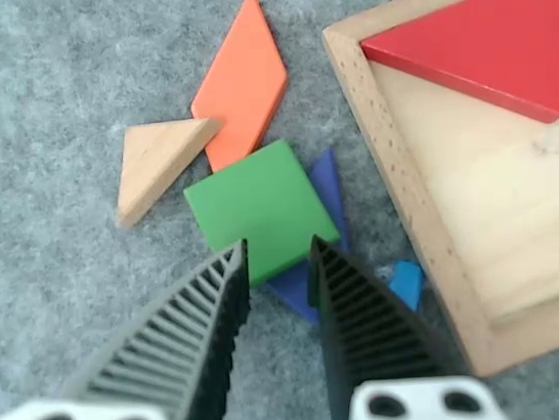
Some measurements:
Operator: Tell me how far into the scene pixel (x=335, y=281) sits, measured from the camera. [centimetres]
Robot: Roughly 11.4 cm.
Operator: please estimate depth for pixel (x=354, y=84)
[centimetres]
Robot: Roughly 15.2 cm.
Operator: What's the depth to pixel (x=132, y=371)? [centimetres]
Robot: Roughly 8.3 cm.
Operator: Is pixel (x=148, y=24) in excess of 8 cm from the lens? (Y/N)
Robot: Y.
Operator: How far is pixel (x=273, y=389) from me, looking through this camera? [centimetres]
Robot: Roughly 14.5 cm.
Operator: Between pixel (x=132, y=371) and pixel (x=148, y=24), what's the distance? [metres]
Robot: Roughly 0.134 m.
